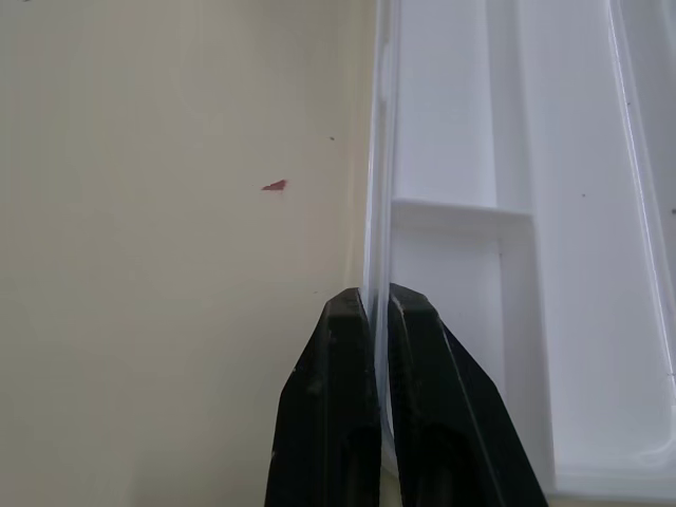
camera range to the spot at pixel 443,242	10.9 cm
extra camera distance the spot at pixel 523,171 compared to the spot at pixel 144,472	2.3 cm
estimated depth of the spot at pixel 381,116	11.6 cm
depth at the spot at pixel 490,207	11.3 cm
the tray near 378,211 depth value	10.8 cm
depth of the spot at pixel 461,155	11.6 cm
